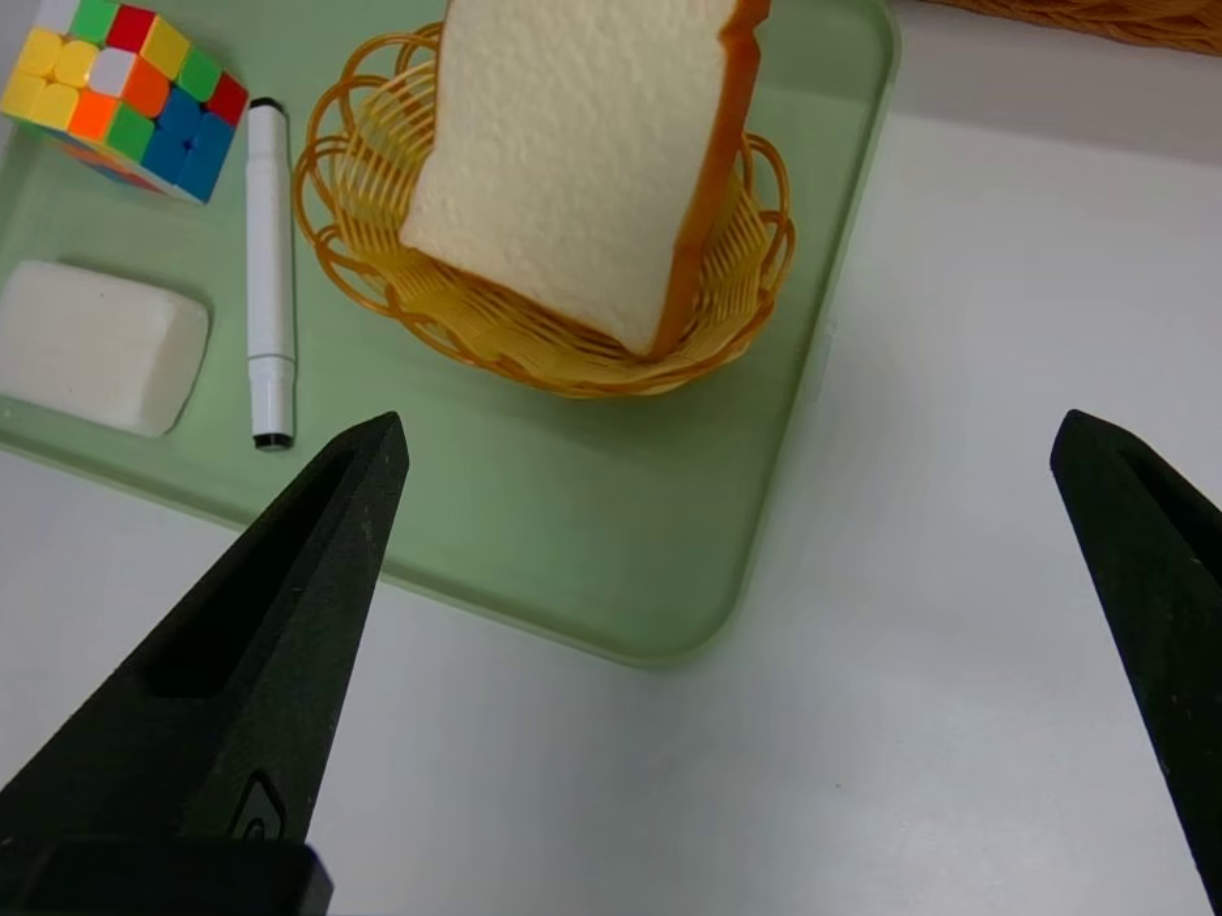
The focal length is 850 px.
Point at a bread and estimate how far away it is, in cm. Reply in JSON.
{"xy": [591, 86], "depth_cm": 26.3}
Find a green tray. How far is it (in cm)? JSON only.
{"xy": [579, 514], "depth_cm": 31.8}
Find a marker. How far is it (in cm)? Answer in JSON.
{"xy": [272, 367], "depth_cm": 33.9}
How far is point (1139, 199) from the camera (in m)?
0.296
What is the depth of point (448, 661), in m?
0.322
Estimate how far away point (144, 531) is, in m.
0.358
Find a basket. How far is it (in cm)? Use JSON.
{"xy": [469, 318], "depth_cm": 30.1}
